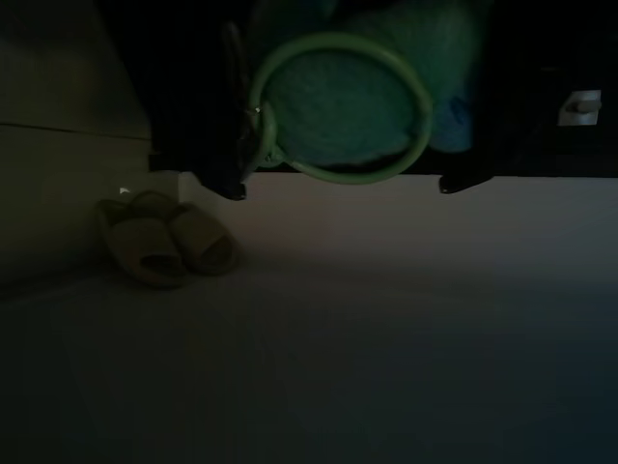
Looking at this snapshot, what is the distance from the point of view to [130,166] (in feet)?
2.885

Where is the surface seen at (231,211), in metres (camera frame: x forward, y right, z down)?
(0.858, -0.172, -0.063)

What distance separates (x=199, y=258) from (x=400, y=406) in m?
0.553

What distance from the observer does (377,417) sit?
32.8 cm

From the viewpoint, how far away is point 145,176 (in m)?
0.913

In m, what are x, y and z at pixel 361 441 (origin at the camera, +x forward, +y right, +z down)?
(0.298, 0.042, 0.158)

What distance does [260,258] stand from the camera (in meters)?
0.844

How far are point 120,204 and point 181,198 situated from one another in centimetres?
13.0

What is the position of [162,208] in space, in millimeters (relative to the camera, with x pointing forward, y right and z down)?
(856, -326, -69)

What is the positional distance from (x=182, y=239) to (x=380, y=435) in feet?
1.969

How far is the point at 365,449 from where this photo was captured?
0.288 m

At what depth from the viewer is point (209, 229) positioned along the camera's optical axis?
0.824 m

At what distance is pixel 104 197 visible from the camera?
0.831 metres

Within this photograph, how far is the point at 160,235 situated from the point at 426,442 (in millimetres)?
618

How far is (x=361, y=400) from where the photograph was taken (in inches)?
13.84

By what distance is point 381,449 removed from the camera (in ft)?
0.948
